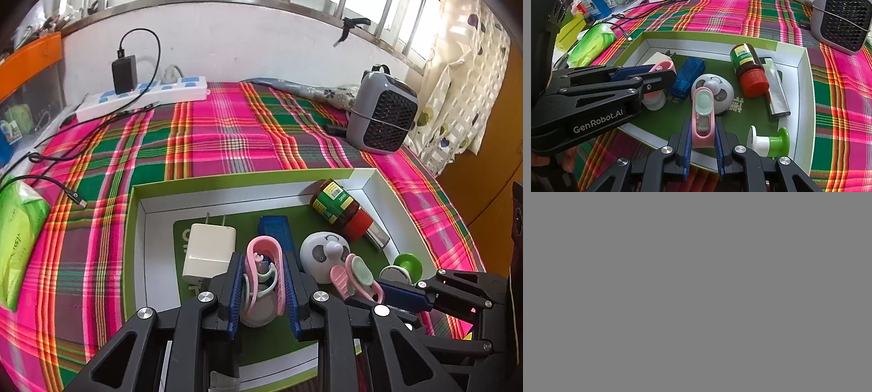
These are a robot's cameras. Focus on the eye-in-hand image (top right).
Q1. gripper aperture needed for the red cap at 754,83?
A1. Around 2.6 centimeters.

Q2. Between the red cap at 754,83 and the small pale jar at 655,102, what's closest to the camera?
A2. The red cap.

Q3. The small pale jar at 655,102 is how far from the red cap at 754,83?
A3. Around 10.5 centimeters.

